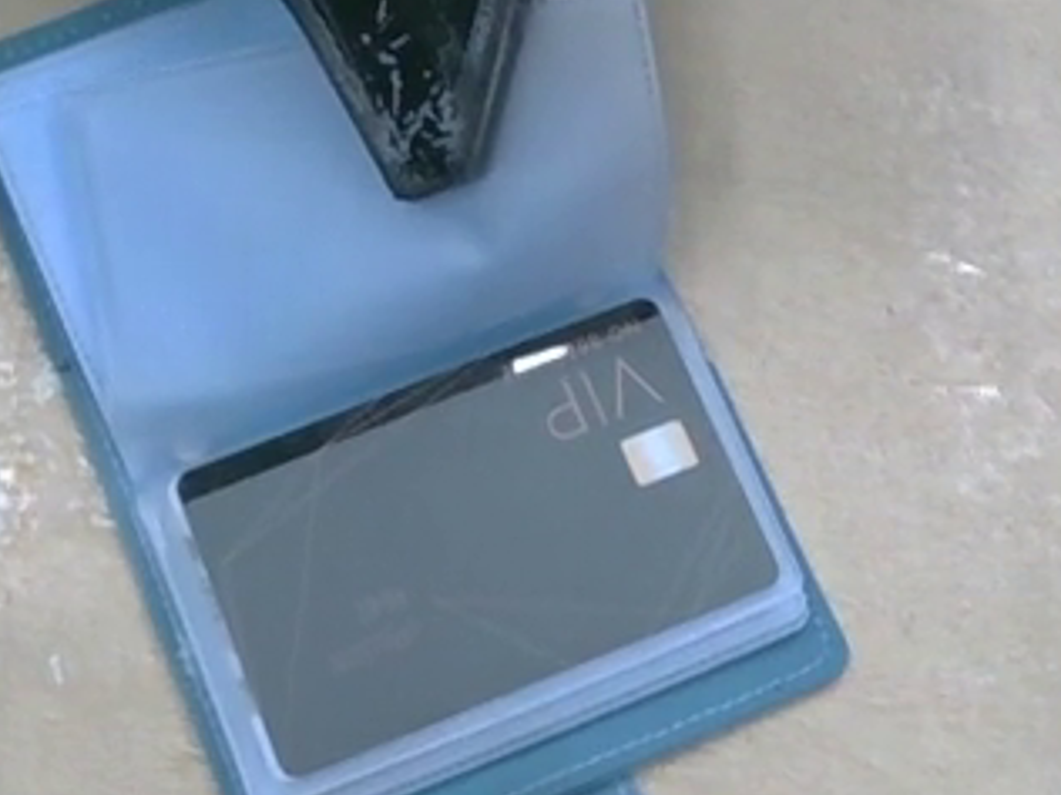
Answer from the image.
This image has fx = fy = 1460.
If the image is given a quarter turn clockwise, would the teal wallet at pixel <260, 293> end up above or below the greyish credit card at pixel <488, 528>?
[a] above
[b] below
[a] above
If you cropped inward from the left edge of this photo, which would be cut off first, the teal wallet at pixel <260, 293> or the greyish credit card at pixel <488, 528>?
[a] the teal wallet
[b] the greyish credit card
[a] the teal wallet
